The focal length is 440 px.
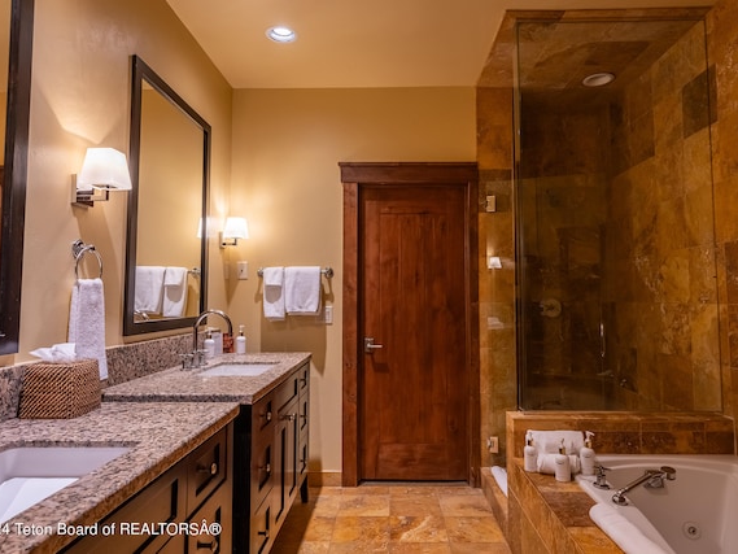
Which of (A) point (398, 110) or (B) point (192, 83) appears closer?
(B) point (192, 83)

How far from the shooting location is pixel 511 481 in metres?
2.03

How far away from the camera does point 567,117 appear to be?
2866 mm

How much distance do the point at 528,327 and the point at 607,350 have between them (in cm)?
61

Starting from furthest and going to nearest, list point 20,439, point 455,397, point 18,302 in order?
point 455,397 > point 18,302 > point 20,439

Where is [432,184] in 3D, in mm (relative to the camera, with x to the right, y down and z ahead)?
(437, -631, 3033)

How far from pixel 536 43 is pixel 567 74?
1.10 feet

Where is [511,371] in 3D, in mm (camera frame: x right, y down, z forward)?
(940, 623, 2900)

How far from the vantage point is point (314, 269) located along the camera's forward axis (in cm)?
294

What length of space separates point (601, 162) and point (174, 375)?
2.80 metres

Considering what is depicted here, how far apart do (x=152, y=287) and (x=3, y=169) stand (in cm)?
88

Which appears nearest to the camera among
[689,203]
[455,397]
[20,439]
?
[20,439]

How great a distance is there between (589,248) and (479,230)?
0.72 metres

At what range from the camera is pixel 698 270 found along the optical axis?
2162 mm

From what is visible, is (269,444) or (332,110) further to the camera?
(332,110)

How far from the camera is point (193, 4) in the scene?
222cm

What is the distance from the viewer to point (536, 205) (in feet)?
9.38

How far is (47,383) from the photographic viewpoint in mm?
1281

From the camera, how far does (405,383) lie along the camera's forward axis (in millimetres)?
3007

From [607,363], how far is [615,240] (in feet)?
2.56

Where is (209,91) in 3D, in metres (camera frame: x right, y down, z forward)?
(-0.97, -1.13, 2.73)

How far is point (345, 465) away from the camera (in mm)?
2918
